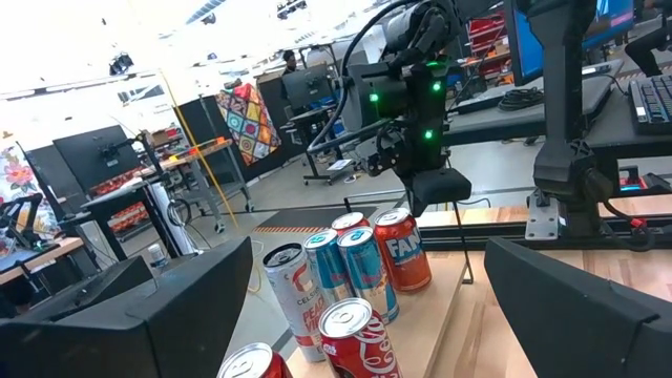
Input: Length of the straight line joining pixel (515, 197) and pixel (43, 298)? (Unit: meters) Reply in plain English.
Output: The distance is about 3.47 metres.
Input: nearer the camera? pixel (43, 298) or pixel (404, 78)
Reply in plain English.
Output: Closer: pixel (404, 78)
Input: Q: distance between pixel (522, 163) and pixel (526, 56)? (Unit: meters) Reply in plain English.
Output: Roughly 2.71 metres in a straight line.
Input: Estimate the distance that separates pixel (222, 84) and pixel (433, 161). (Unit: meters) Reply in plain English.
Output: Around 6.00 metres.
Input: What's the distance to pixel (522, 163) from the camera position? (Unit: meters) Reply in plain English.
Output: Estimated at 3.20 metres.
Input: How far into the scene is pixel (222, 84), counting from the camera? (Unit: meters) Reply in plain English.
Output: 5.76 metres or so.
